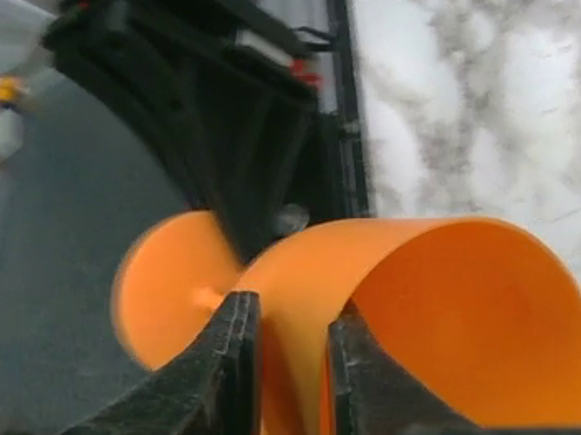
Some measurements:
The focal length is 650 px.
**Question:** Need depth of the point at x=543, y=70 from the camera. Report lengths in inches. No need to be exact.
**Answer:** Approx. 19 in

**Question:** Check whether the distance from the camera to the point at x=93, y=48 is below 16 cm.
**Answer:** Nope

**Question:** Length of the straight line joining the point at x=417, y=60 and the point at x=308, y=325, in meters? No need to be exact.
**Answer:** Approx. 0.45 m

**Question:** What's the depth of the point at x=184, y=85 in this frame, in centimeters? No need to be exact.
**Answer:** Approx. 25 cm

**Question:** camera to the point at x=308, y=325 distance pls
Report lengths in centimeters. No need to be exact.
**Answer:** Approx. 14 cm

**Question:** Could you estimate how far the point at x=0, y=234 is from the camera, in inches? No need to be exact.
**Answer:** Approx. 32 in

